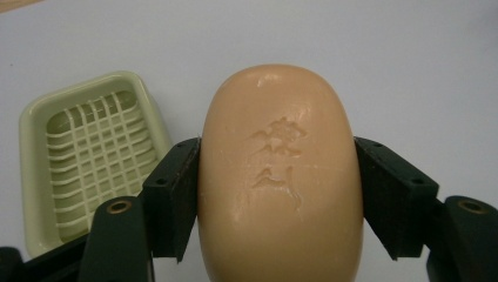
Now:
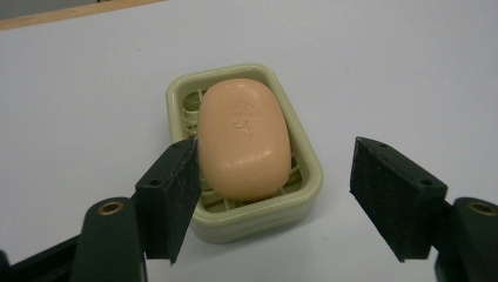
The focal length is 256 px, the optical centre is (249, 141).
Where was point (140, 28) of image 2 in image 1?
[14, 38]
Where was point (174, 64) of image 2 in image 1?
[53, 76]
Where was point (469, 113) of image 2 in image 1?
[353, 91]
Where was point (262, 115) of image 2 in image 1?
moved
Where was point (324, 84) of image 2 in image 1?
[213, 78]
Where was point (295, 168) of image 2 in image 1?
hidden
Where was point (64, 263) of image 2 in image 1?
on the gripper
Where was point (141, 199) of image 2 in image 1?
on the gripper
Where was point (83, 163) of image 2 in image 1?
out of view
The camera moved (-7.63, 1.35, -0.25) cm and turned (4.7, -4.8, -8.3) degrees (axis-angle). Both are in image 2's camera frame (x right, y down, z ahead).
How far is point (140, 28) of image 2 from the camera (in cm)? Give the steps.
Same point in image 1: (14, 38)
Lens distortion: small
With the camera's turn undone = (14, 38) rotated by (-4.7, 4.8, 8.3) degrees = (71, 40)
Shift in x = 71 - 140 = -69 px
Pixels from centre = 71 - 249 = -178 px
Depth = (focal length × move right - pixels from centre × move ahead) / shift = (256 × (-7.63) - (-178) × (-0.25)) / (-69) = (-1953.28 - 44.5) / (-69) = -1997.78 / (-69) = 29.0 cm
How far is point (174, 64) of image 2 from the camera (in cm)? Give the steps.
Same point in image 1: (53, 76)
Lens distortion: small
With the camera's turn undone = (53, 76) rotated by (-4.7, 4.8, 8.3) degrees = (97, 77)
Shift in x = 97 - 174 = -77 px
Pixels from centre = 97 - 249 = -152 px
Depth = (focal length × move right - pixels from centre × move ahead) / shift = (256 × (-7.63) - (-152) × (-0.25)) / (-77) = (-1953.28 - 38) / (-77) = -1991.28 / (-77) = 25.9 cm
